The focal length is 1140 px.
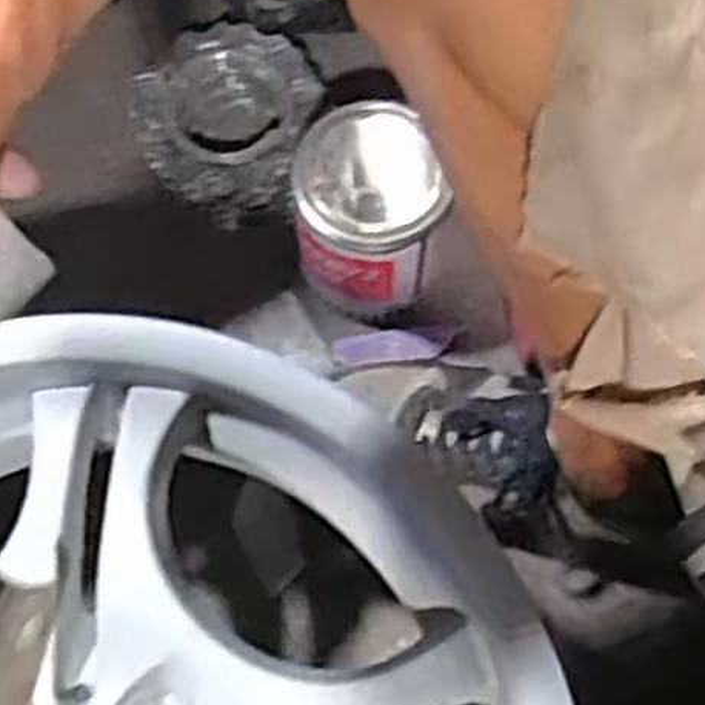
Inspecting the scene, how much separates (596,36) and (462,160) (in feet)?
0.340

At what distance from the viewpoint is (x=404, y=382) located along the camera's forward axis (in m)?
0.741

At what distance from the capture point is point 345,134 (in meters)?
0.703

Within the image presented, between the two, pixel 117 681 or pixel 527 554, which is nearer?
pixel 117 681

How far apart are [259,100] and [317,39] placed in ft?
0.248

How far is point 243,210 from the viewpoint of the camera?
2.626 ft

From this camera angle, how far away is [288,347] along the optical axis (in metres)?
0.788

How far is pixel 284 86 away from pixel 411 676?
463mm

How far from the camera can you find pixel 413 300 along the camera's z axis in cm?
79.4

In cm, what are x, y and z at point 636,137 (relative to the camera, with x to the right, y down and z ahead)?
(11.0, -8.3, 43.8)

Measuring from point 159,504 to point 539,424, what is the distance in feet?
0.778

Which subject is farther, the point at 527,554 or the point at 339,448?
the point at 527,554

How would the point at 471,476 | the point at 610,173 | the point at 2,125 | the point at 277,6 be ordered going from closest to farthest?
1. the point at 2,125
2. the point at 610,173
3. the point at 471,476
4. the point at 277,6

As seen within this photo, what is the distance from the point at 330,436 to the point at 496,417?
0.178 metres

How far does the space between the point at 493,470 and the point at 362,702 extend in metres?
0.205

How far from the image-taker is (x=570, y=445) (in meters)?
0.661

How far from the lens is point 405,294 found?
77.9 cm

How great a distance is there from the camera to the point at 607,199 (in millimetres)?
461

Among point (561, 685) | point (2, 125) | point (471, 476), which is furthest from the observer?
point (471, 476)

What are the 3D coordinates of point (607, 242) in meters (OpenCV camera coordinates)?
(0.107, -0.047, 0.480)

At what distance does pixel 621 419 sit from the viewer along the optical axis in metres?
0.543

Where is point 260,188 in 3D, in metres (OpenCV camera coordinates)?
(-0.064, -0.116, 0.796)
